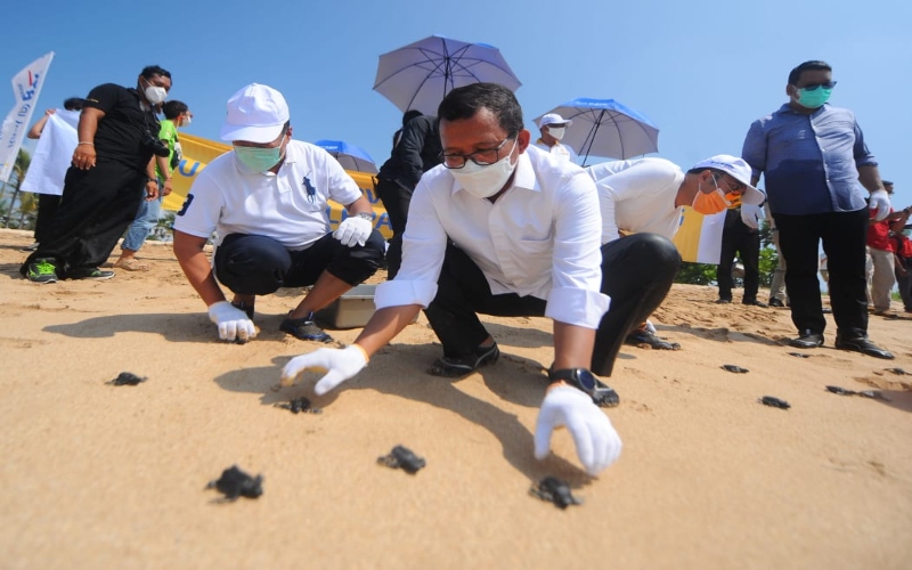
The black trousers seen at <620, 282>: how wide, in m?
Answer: Approximately 0.35 metres.
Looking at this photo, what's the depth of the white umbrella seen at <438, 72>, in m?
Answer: 4.21 metres.
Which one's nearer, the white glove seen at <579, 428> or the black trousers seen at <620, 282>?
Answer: The white glove.
